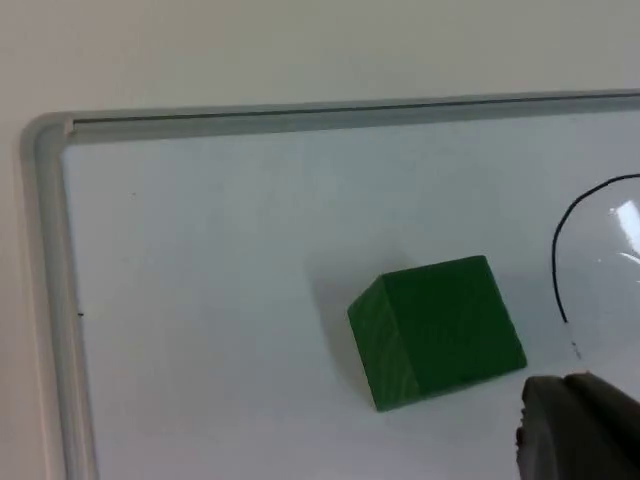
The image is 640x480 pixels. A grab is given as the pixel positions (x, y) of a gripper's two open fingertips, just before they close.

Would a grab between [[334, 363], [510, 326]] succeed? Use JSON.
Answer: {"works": true}

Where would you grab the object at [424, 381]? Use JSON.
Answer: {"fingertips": [[346, 286], [500, 401]]}

